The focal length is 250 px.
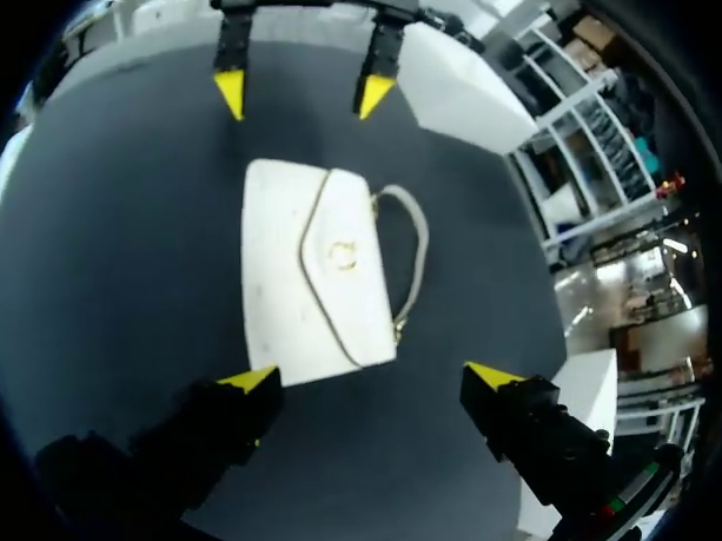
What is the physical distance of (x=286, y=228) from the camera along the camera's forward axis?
207 mm

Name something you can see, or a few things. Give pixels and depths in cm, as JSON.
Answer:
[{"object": "bag", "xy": [318, 266], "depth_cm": 20.7}]

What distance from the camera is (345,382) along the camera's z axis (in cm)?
24.2

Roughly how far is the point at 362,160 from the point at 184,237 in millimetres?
256

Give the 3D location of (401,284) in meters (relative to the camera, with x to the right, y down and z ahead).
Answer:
(0.049, 0.017, 0.303)

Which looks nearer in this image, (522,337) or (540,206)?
(522,337)

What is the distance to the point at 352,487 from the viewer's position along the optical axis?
0.202 meters

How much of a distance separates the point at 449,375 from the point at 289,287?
0.236 meters

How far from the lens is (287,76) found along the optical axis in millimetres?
337

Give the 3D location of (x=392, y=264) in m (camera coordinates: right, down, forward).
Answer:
(0.039, -0.007, 0.306)

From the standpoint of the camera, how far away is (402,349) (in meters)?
0.278

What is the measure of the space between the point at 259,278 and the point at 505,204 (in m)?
0.523

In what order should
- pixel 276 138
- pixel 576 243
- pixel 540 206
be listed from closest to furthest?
pixel 276 138
pixel 576 243
pixel 540 206

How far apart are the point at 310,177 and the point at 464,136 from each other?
43.0 centimetres

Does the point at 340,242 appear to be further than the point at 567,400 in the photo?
No

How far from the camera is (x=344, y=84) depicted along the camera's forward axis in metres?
0.385

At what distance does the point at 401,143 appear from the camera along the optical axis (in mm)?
387

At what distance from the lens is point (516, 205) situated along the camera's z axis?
50.8 centimetres
